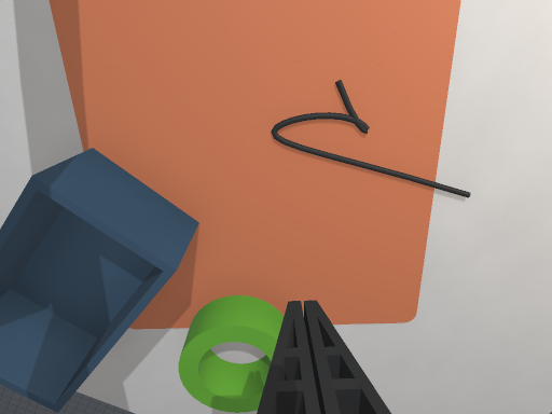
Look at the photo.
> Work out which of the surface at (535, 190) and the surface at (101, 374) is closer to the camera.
surface at (535, 190)
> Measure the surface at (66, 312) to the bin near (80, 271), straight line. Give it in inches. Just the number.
2.3
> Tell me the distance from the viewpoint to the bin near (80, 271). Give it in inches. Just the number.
14.6
